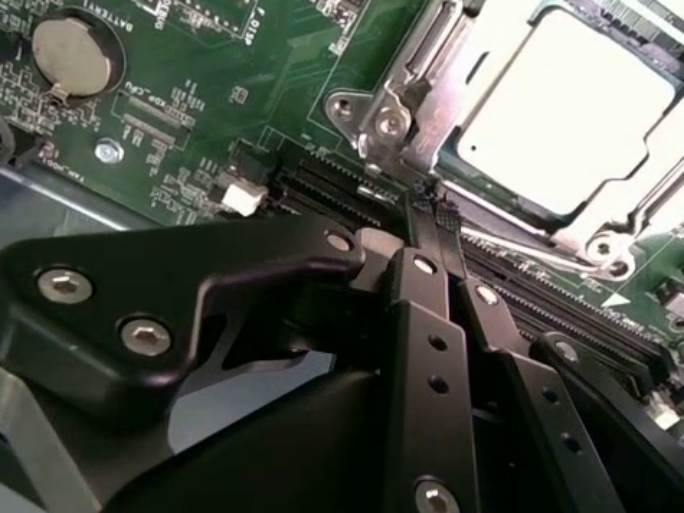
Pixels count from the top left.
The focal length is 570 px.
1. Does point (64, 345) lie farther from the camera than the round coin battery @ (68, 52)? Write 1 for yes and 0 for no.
0
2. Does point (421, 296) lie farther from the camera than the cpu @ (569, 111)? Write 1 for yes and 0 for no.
0
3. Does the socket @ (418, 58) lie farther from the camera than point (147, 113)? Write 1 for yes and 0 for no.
0
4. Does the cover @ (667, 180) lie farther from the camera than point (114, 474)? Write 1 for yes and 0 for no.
1
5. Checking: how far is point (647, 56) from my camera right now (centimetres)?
13.0
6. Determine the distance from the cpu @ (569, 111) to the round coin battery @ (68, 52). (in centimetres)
12.6
